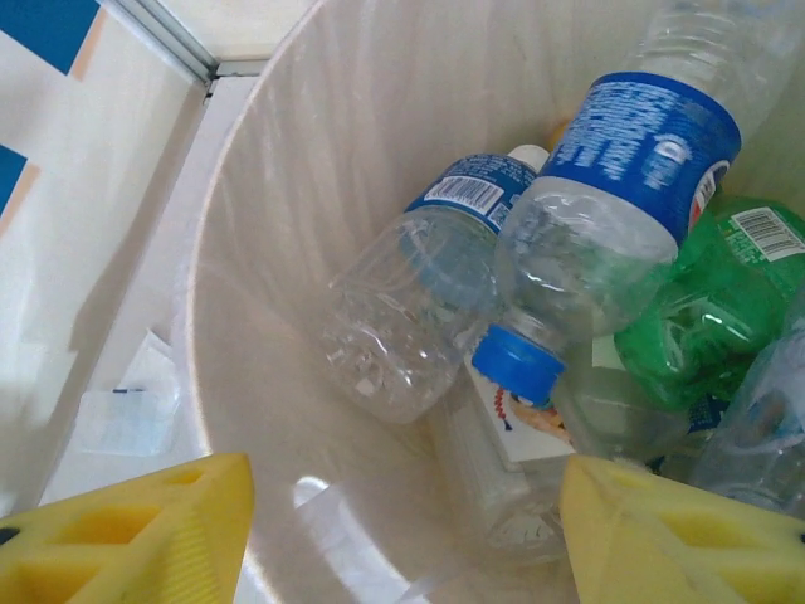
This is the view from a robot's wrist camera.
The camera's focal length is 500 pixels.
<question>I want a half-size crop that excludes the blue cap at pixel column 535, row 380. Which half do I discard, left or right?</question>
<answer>Right.</answer>
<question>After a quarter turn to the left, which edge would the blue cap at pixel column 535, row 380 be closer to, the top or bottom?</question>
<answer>Top.</answer>
